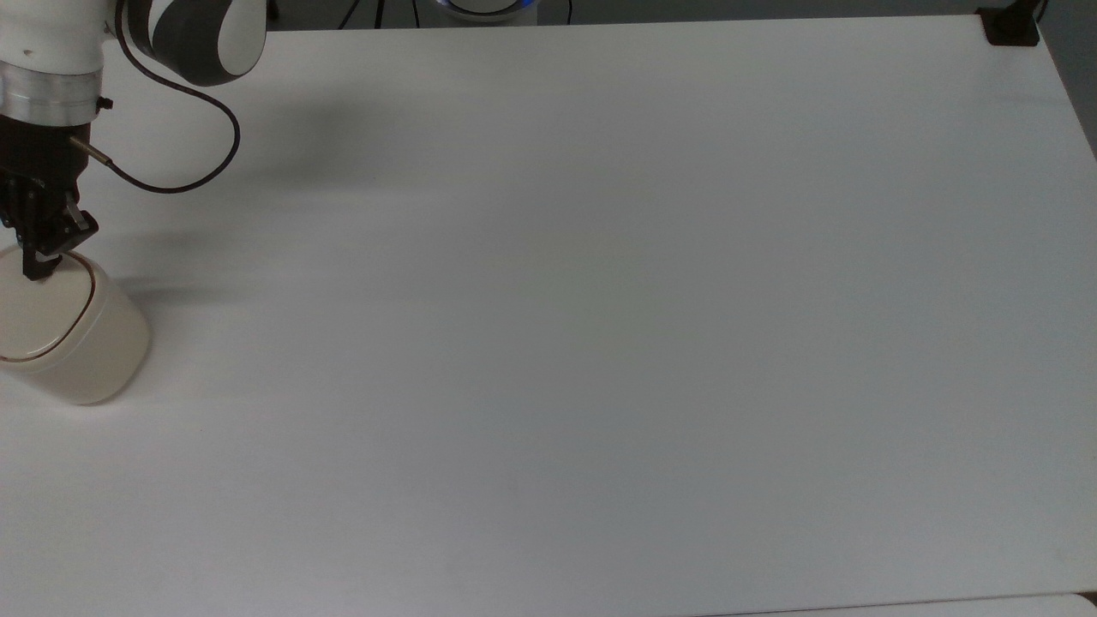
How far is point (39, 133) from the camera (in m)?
0.648
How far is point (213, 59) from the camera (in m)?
0.654
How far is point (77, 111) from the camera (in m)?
0.647
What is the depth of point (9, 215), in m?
0.712
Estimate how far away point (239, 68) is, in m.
0.679
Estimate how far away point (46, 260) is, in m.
0.740
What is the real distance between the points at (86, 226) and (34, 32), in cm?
17.7
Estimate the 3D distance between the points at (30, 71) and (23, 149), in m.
0.075
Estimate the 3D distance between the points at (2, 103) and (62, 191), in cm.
8.9
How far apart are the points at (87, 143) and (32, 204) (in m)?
0.074
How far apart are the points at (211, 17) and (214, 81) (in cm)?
6.3
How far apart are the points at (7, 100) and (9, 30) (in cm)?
5.8
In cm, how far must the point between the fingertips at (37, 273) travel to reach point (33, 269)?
1.6
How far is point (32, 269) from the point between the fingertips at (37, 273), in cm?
1.9
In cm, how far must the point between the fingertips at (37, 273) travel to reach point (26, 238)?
4.5
